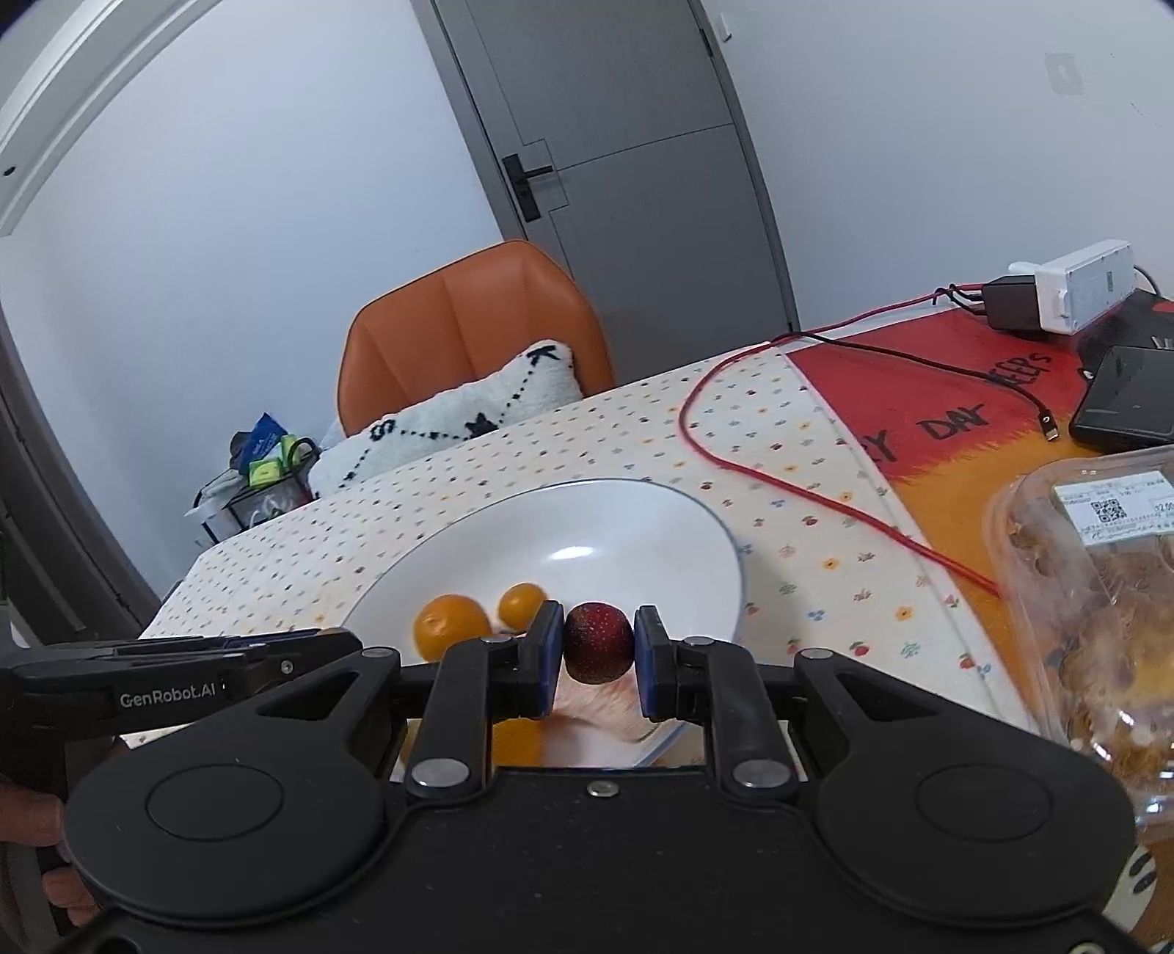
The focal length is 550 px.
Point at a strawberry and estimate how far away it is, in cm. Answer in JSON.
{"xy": [599, 643], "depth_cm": 12.6}
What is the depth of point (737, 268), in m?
1.745
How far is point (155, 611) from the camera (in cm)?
211.2
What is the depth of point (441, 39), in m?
1.280
